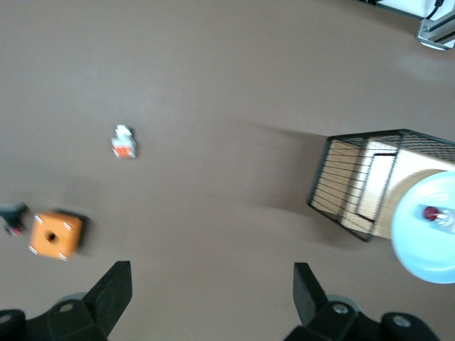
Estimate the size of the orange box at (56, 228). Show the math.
True size ~ 8.8 cm
Opposite edges: (51, 256), (60, 212)
Size in pixels = sqrt((60 - 51)**2 + (256 - 212)**2) = 45 px
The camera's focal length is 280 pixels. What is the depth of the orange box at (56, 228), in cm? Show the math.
Distance from the camera = focal length * true size / size in pixels = 280 * 8.8 / 45 = 54.8 cm
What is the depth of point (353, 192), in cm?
44.0
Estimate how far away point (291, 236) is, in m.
0.61
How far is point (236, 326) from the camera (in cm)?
63.2
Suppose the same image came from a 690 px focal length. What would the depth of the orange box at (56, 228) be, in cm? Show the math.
Distance from the camera = focal length * true size / size in pixels = 690 * 8.8 / 45 = 134.9 cm
